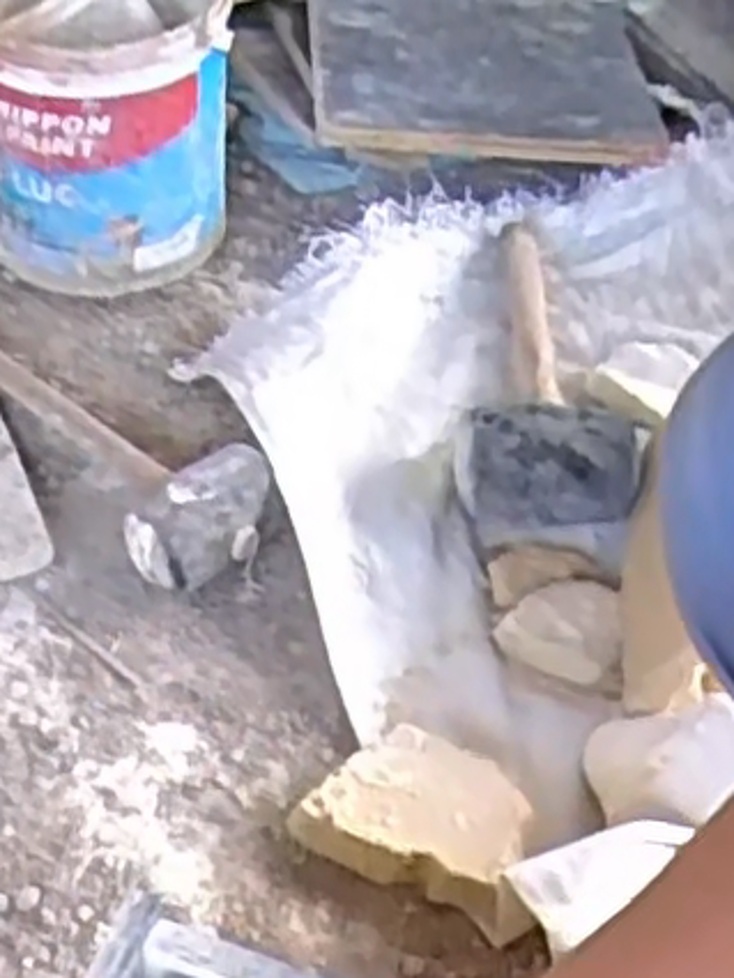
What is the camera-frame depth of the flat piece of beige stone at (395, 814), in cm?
70.5
